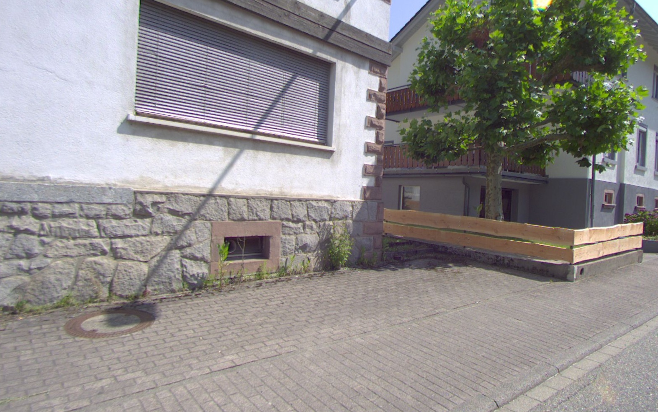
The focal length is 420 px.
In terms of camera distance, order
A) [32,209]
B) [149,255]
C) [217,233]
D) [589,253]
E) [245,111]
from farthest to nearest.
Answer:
[589,253] → [245,111] → [217,233] → [149,255] → [32,209]

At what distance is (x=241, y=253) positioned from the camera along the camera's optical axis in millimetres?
5789

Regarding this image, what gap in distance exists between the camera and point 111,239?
467 centimetres

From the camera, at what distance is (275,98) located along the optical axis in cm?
612

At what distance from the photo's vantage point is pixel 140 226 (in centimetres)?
484

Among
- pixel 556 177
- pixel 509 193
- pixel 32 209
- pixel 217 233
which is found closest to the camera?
pixel 32 209

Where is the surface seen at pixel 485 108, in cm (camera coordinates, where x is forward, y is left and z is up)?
(803, -309, 185)

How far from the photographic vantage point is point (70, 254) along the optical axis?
441cm

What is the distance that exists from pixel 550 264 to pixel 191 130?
20.3 ft

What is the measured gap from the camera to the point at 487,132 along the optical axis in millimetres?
8649

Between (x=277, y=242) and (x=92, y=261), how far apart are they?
234 centimetres

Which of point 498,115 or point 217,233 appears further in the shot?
point 498,115

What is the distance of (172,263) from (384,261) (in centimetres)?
375

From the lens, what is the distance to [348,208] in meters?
6.96

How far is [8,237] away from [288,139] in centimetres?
352

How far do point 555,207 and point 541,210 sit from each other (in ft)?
1.70

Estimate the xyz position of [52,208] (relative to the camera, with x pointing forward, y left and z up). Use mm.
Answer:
(4288, 2742, -26)

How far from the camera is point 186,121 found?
534 cm

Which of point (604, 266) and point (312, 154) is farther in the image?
point (604, 266)

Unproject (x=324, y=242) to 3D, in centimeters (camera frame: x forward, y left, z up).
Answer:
(672, 7, -56)

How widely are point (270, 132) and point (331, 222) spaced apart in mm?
1690

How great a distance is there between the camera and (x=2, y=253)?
4.06 m

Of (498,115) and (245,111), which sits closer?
(245,111)
